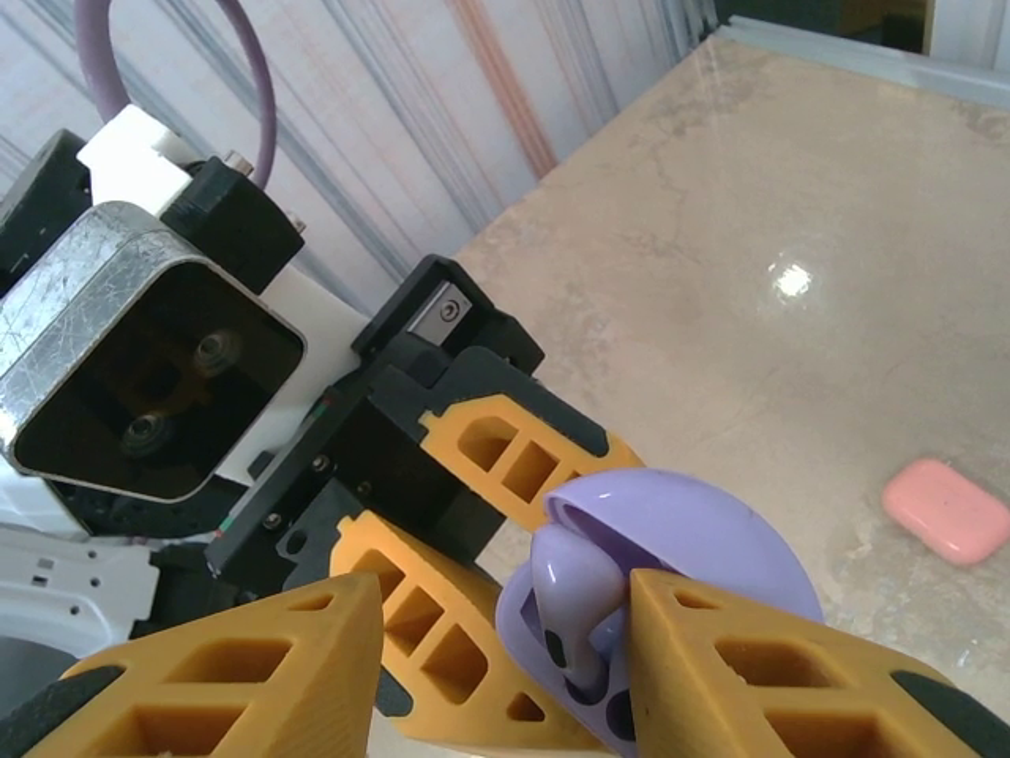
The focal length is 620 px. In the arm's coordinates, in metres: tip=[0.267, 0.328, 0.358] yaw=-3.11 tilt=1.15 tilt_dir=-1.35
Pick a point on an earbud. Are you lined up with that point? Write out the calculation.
Earbud: at (579, 585)
Spot straight below the gripper: (521, 610)
Gap right in the picture: about 0.012 m
Gap up in the picture: about 0.001 m
Picture right, in the arm's axes = (cos(yaw), sin(yaw)) = (cos(-3.11), sin(-3.11)) = (-1.000, -0.032)
Picture up, in the arm's axes = (-sin(yaw), cos(yaw)) = (0.032, -1.000)
Move = gap right * picture right + gap up * picture up = 0.012 * (-1.000, -0.032) + 0.001 * (0.032, -1.000) = (-0.012, -0.001) m
New position = tip + move = (0.267, 0.328) + (-0.012, -0.001) = (0.255, 0.327) m
Distance to move = sqrt((-0.012)^2 + (-0.001)^2) = 0.012 m
Lined up (within 0.02 m)? 0.012 < 0.02, so yes
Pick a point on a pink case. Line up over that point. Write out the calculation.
Pink case: at (944, 509)
Spot straight below the gripper: (521, 610)
Gap right in the picture: about 0.136 m
Gap up in the picture: about 0.124 m
Picture right, in the arm's axes = (cos(yaw), sin(yaw)) = (cos(-3.11), sin(-3.11)) = (-1.000, -0.032)
Picture up, in the arm's axes = (-sin(yaw), cos(yaw)) = (0.032, -1.000)
Move = gap right * picture right + gap up * picture up = 0.136 * (-1.000, -0.032) + 0.124 * (0.032, -1.000) = (-0.132, -0.128) m
New position = tip + move = (0.267, 0.328) + (-0.132, -0.128) = (0.135, 0.200) m
Distance to move = sqrt((-0.132)^2 + (-0.128)^2) = 0.184 m
Lined up to begin with (within 0.02 m)? 0.184 >= 0.02, so no
